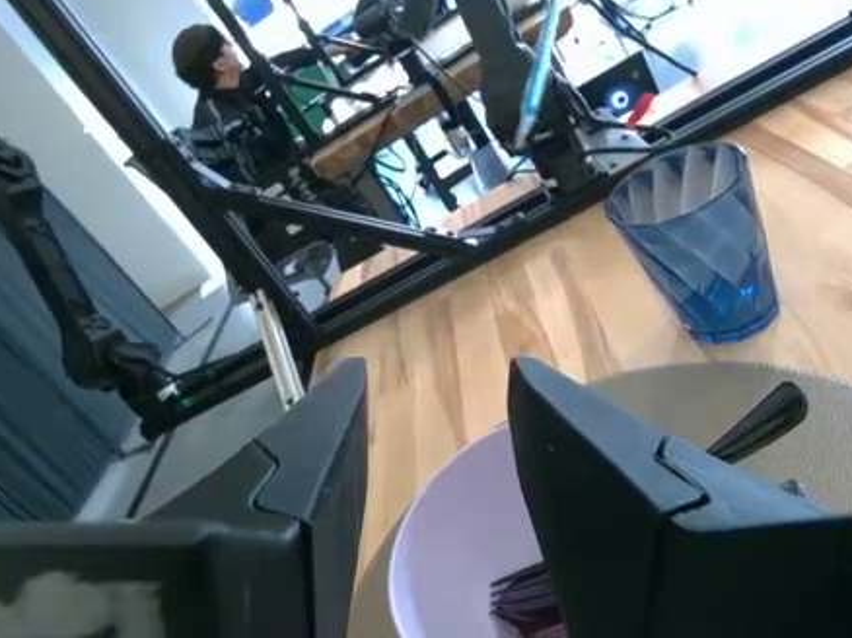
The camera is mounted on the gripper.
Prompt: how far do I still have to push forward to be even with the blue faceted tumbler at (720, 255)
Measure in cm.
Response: 27.1 cm

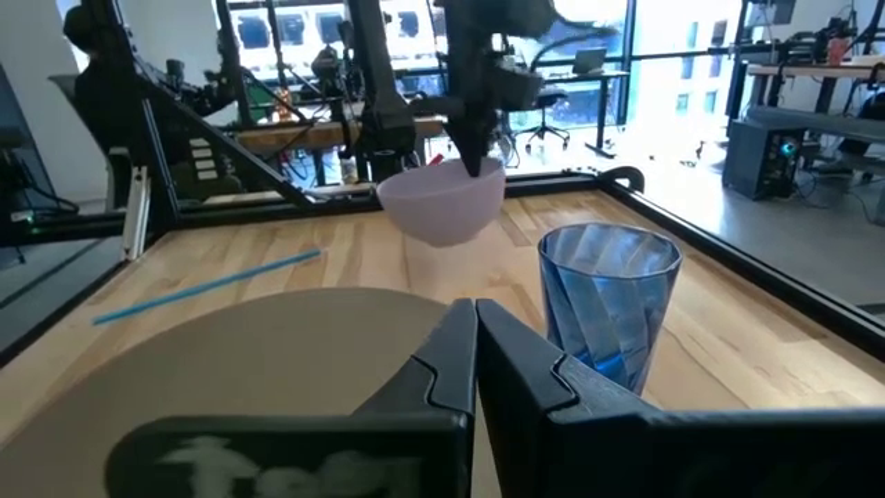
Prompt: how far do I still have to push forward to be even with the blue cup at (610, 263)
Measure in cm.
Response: 19.5 cm

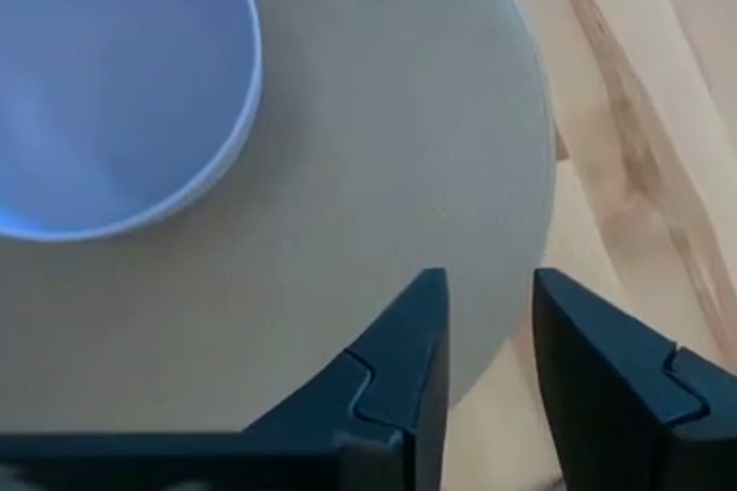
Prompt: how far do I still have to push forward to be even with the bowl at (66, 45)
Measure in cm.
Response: 21.5 cm

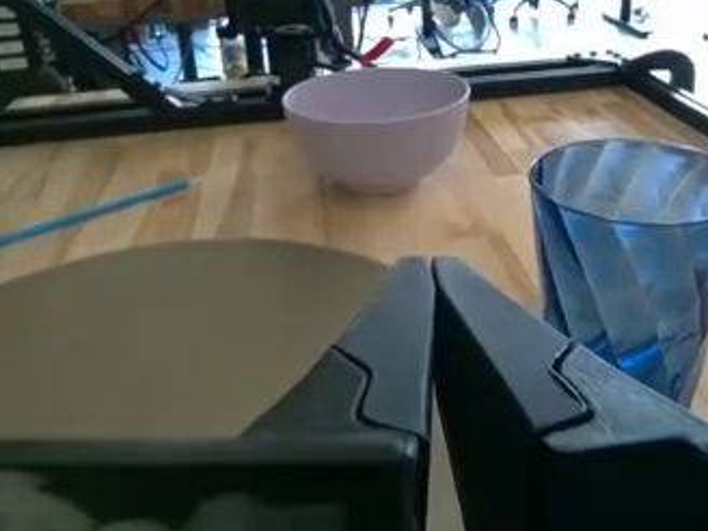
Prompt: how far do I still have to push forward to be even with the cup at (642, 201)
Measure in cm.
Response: 19.5 cm

